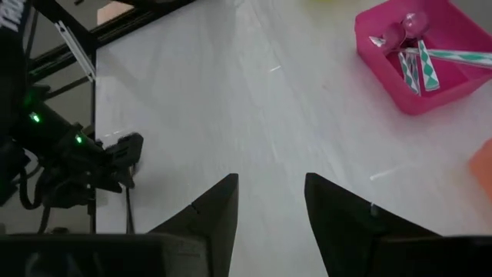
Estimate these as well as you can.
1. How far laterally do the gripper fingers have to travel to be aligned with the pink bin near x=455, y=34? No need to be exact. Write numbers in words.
twelve inches to the right
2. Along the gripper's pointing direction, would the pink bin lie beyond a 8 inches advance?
yes
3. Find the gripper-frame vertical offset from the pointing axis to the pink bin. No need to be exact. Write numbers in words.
three inches up
